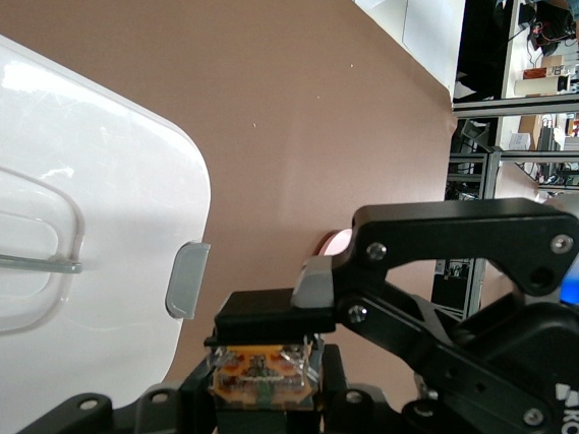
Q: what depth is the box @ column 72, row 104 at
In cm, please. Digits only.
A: 25.1
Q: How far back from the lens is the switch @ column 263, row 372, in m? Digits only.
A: 0.123
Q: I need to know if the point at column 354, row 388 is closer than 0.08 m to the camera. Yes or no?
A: no
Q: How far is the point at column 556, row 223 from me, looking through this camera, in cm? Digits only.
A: 11.2
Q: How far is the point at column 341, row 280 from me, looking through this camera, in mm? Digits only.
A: 131
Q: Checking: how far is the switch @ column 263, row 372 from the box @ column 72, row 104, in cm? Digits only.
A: 21.6
